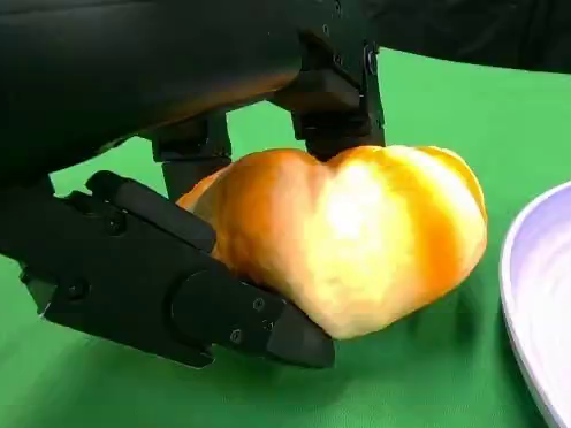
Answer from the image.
Operator: Pixel (90, 296) and pixel (294, 163): how much farther off is the second one in inches?
Robot: 1.3
Operator: Which is nearer to the camera, would you say: pixel (63, 365) or the orange-and-cream bread roll near (357, 236)?
Robot: orange-and-cream bread roll near (357, 236)
Operator: Estimate the true distance between the orange-and-cream bread roll near (357, 236) and pixel (90, 296). Give it in inches.
Robot: 2.4
Operator: distance camera pixel (520, 260)
Give it in inches.
Robot: 6.3
Operator: Identify whichever of pixel (281, 303) and pixel (522, 45) lies farther from the camera.
Robot: pixel (522, 45)
Operator: What depth would a depth sensor at the camera report for pixel (337, 297) in inches?
Robot: 4.3
